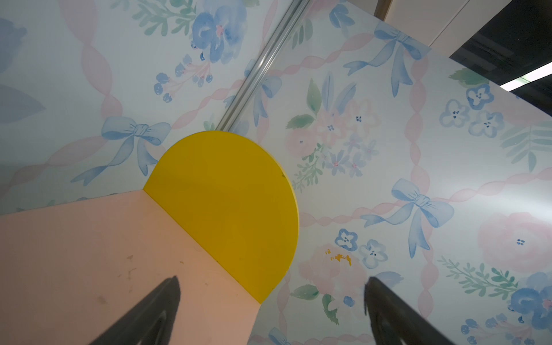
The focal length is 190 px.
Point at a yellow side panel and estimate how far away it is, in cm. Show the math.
Location: (233, 209)
Edge pixels: (176, 143), (293, 257)
Span in pixels = sqrt((293 - 176)^2 + (257 - 143)^2) = 163 px
Actual span: about 18.4 cm
Depth = focal length * actual span / span in pixels = 190 * 18.4 / 163 = 21.4 cm
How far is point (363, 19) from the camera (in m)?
0.519
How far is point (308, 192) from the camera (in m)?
0.582
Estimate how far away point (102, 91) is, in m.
0.317
